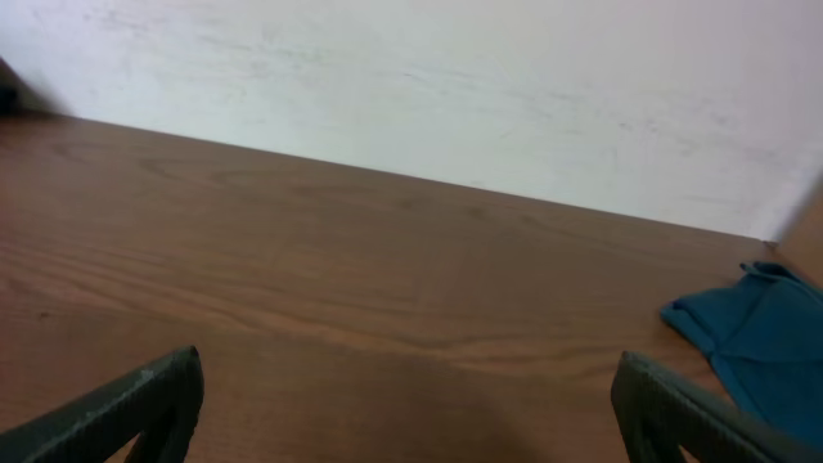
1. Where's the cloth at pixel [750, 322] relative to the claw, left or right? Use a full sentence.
In this image, the cloth at pixel [750, 322] sits on the gripper's right.
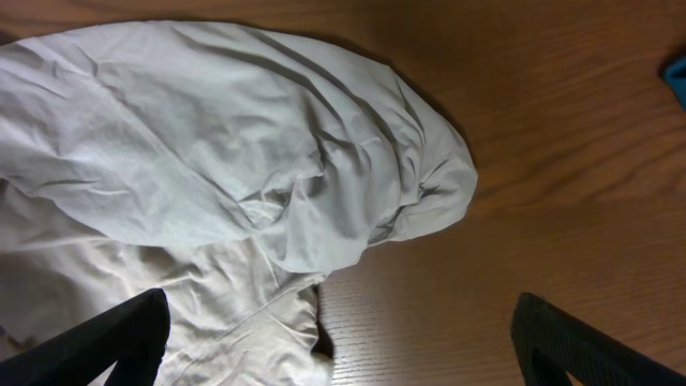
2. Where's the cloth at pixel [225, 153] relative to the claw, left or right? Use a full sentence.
In this image, the cloth at pixel [225, 153] sits on the gripper's left.
